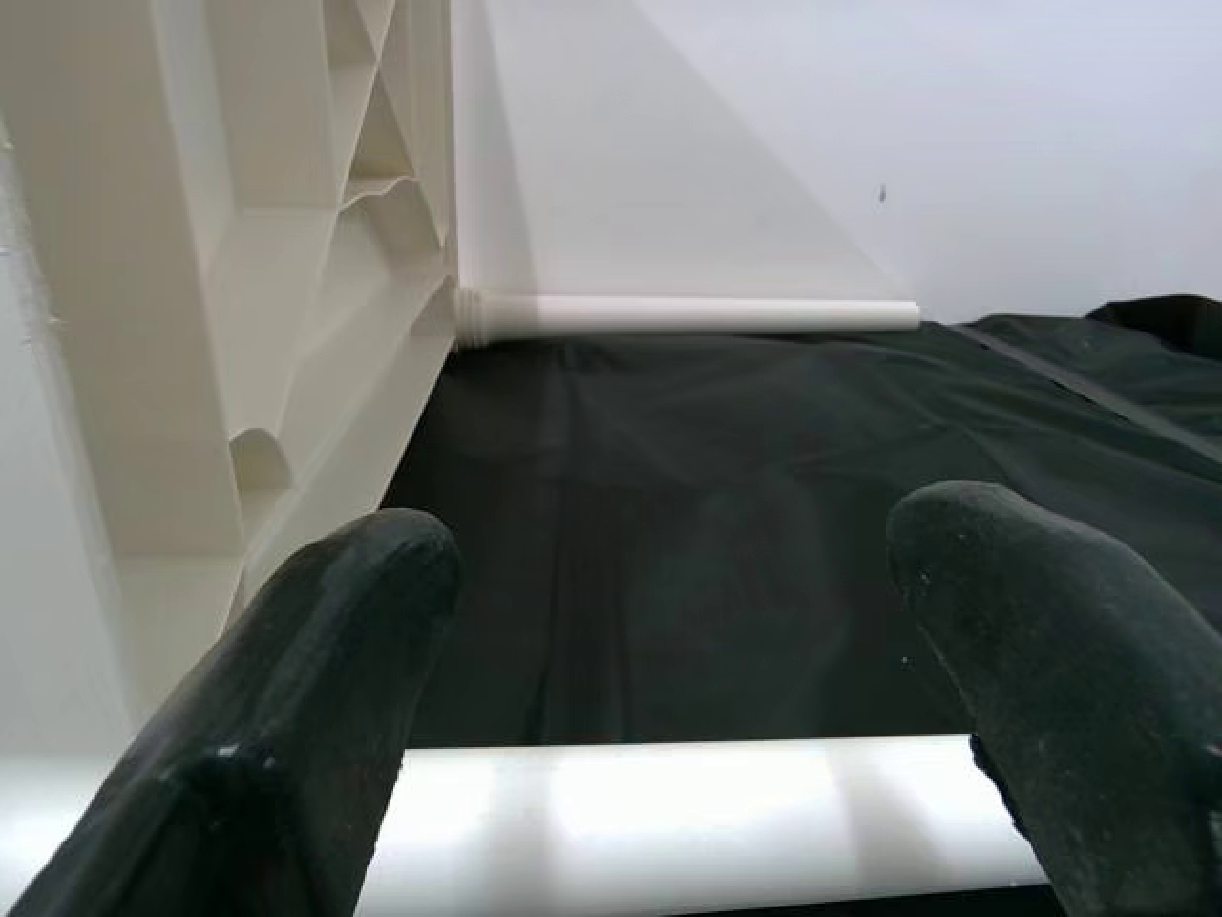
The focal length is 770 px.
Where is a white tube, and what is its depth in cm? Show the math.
Location: (489, 316)
Endpoints: (459, 318), (919, 318)
Size in pixels = 919 - 459 = 460 px
True size: about 40.6 cm
Depth = focal length * true size / size in pixels = 770 * 40.6 / 460 = 68.0 cm
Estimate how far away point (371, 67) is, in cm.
31.8
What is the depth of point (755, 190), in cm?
66.8
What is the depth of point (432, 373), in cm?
51.5
